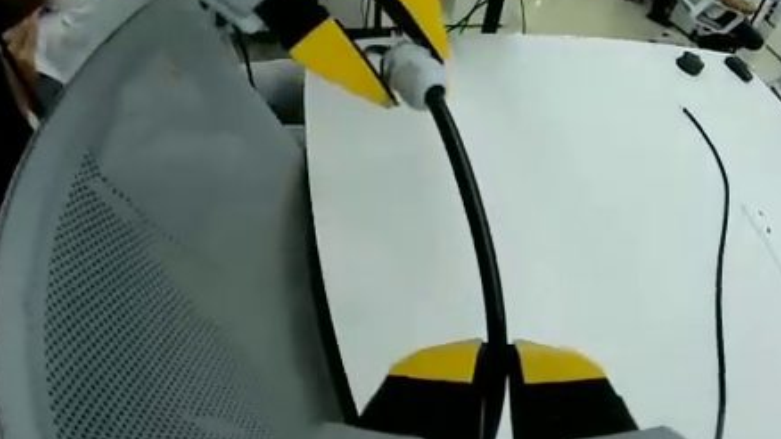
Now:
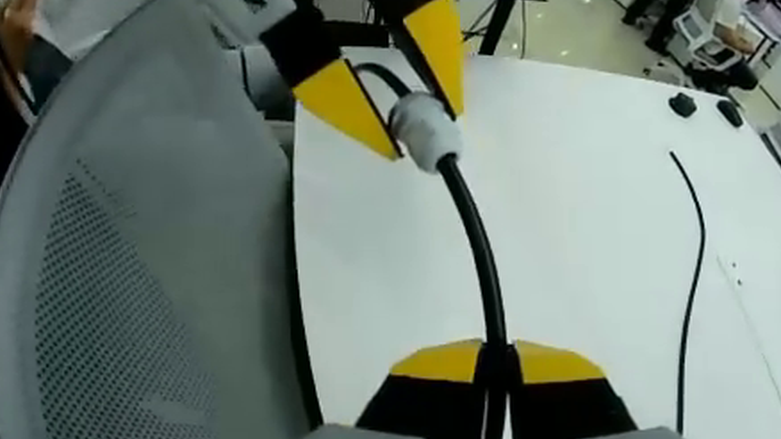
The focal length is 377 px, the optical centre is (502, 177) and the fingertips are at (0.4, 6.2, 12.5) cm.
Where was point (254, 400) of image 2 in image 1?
[285, 402]
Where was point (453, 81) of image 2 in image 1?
[434, 26]
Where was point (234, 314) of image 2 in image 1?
[260, 315]
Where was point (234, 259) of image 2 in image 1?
[256, 257]
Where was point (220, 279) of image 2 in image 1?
[242, 277]
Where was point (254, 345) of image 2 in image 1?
[283, 346]
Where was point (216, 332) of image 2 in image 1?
[242, 334]
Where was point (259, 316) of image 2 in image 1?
[286, 317]
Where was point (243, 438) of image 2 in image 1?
out of view
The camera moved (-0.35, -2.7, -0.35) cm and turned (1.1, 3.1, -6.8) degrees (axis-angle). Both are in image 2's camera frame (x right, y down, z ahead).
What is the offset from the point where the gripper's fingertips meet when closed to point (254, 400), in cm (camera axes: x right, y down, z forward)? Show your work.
Same point in image 1: (285, 402)
Lens distortion: too large to triangulate
Depth by eye ≈ 19.7 cm
Right of the camera ≈ -18.4 cm
Down from the camera ≈ 16.6 cm
Offset = (right, down, depth) − fingertips = (-18.4, 16.6, 19.7) − (0.4, 6.2, 12.5) = (-18.8, 10.4, 7.2) cm
Between the fingers? no
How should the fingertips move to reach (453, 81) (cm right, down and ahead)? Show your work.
Same point in image 1: (434, 26)
Lens distortion: too large to triangulate
Depth by eye ≈ 13.3 cm
Right of the camera = (x − centre x) × depth / focal length = (453 − 502) × 13.3 / 377 = -1.7 cm
Down from the camera = (y − centre y) × depth / focal length = (81 − 177) × 13.3 / 377 = -3.4 cm
Offset = (right, down, depth) − fingertips = (-1.7, -3.4, 13.3) − (0.4, 6.2, 12.5) = (-2.1, -9.6, 0.8) cm
Between the fingers? no
